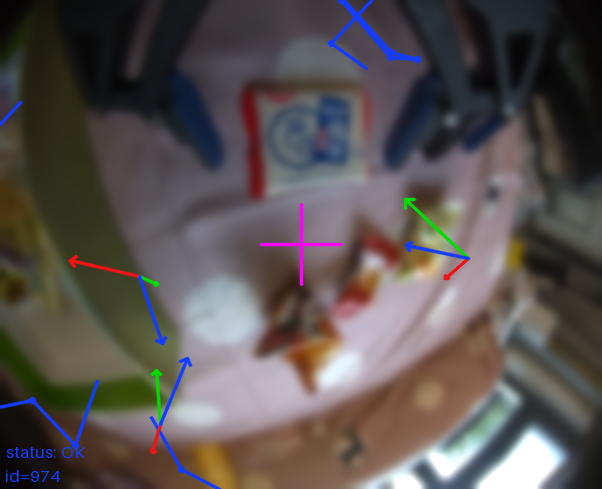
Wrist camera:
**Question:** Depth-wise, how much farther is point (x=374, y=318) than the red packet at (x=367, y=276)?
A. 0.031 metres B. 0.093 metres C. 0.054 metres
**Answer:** C

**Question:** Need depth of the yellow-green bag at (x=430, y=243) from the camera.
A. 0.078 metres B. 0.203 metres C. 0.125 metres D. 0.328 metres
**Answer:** B

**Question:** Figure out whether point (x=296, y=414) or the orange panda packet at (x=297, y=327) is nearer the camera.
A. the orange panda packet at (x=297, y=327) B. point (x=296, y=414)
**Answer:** A

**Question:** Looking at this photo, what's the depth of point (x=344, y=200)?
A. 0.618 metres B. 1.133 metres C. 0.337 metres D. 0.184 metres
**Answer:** D

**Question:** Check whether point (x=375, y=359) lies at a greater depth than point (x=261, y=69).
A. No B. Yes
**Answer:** B

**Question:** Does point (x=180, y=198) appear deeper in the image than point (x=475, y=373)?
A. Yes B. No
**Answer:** B

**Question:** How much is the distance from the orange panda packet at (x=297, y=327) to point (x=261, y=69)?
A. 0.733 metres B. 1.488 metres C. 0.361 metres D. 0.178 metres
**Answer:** D

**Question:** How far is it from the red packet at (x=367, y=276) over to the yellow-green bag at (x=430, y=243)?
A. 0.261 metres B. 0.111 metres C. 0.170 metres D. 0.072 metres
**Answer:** D

